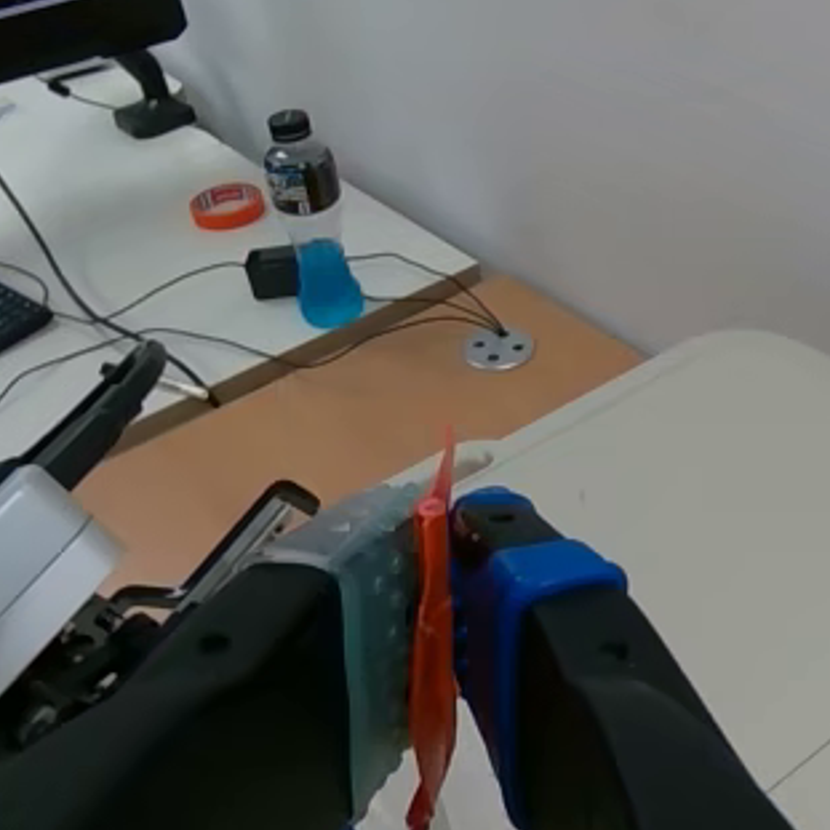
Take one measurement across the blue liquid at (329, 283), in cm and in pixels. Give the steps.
Actual size ≈ 9.0 cm
Endpoints: (327, 240), (332, 325)
Apparent size = √((332 − 327)² + (325 − 240)²) = 85 px
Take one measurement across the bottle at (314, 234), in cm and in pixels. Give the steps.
Actual size ≈ 23.1 cm
Endpoints: (289, 110), (333, 327)
Apparent size = √((333 − 289)² + (327 − 110)²) = 221 px
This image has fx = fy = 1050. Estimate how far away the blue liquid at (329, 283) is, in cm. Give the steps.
Distance from the camera = focal length × actual size / apparent size = 1050 × 9.0 / 85 = 111.2 cm
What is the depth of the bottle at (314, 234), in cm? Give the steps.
Distance from the camera = focal length × actual size / apparent size = 1050 × 23.1 / 221 = 109.8 cm
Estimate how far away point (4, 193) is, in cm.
144.0
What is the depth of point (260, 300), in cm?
118.2
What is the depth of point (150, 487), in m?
0.974
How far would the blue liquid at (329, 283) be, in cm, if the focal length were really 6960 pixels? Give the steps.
Distance from the camera = focal length × actual size / apparent size = 6960 × 9.0 / 85 = 736.9 cm
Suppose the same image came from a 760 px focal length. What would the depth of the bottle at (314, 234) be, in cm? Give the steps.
Distance from the camera = focal length × actual size / apparent size = 760 × 23.1 / 221 = 79.4 cm
